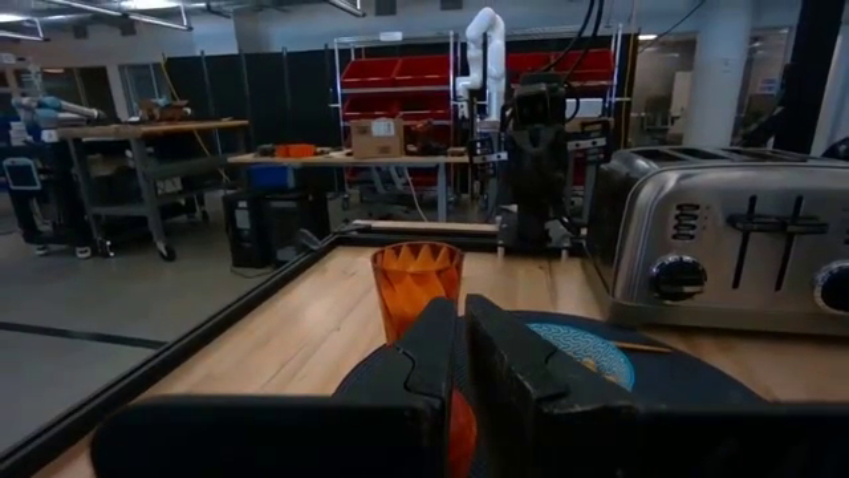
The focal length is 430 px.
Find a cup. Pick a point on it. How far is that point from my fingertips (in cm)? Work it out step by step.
Where the fingertips would meet: at (467, 318), depth ≈ 11.0 cm
Cup: at (414, 282), depth ≈ 38.3 cm
Forward = object depth - fingertip depth = 38.3 - 11.0 = 27.3 cm
Right of the fingertips ≈ -2.1 cm
Down from the fingertips ≈ 1.6 cm
Total distance = sqrt(forward^2 + right^2 + down^2) = sqrt(27.3^2 + (-2.1)^2 + 1.6^2) = 27.4 cm
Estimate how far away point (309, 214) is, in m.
3.14
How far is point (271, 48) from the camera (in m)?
5.09
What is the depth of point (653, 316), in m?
0.48
